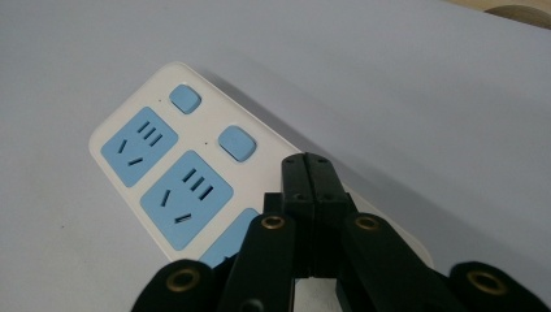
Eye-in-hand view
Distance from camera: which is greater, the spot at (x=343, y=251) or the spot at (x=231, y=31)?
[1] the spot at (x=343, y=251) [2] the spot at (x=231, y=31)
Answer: [2]
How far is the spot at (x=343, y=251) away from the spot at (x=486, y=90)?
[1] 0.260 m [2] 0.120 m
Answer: [2]
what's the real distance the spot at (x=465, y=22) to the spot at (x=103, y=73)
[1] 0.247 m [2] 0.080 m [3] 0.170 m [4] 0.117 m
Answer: [1]
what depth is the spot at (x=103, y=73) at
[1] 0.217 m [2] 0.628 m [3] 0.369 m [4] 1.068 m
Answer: [1]
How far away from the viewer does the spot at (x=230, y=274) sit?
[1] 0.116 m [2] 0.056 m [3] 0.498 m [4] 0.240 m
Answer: [2]
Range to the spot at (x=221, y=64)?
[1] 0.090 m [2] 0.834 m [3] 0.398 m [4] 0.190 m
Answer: [4]
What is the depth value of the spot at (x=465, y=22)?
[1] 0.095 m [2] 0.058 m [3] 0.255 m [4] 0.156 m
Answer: [4]
